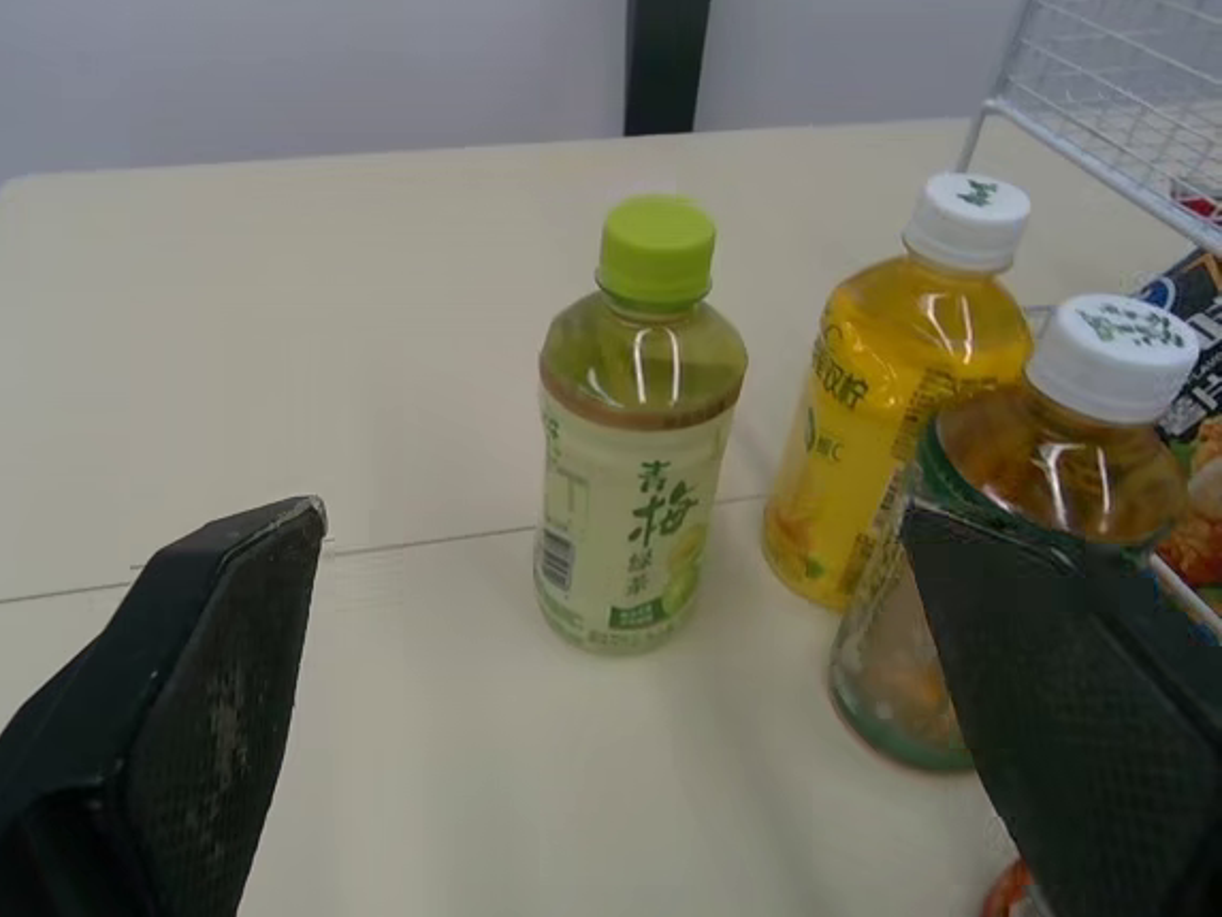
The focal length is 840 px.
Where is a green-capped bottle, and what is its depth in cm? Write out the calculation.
Location: (642, 442)
Opposite edges: (539, 402), (727, 444)
Size in the image = sqrt((727 - 539)^2 + (444 - 402)^2) = 193 px
Real size ≈ 5.6 cm
Depth = focal length * real size / size in the image = 840 * 5.6 / 193 = 24.4 cm
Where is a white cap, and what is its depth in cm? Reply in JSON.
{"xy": [1116, 359], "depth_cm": 18.0}
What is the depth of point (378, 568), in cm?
33.4
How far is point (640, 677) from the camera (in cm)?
29.7
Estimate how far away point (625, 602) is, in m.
0.28
